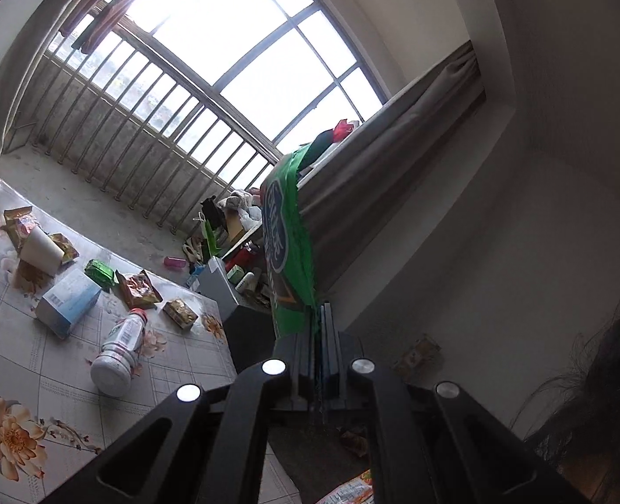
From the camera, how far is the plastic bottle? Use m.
0.29 m.
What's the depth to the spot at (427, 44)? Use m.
1.63 m.
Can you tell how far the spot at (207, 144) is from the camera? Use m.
1.88 m.
